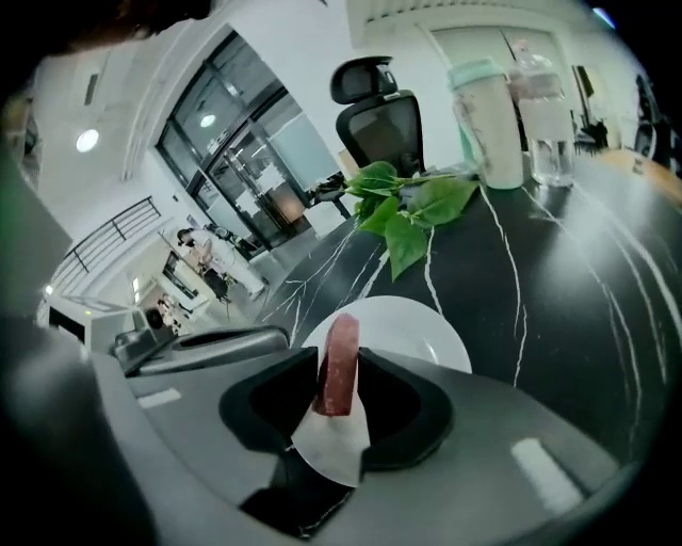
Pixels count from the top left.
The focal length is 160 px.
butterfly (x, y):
no butterfly in view
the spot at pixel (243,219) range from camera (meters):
3.5
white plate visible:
true
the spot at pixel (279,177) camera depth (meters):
2.9
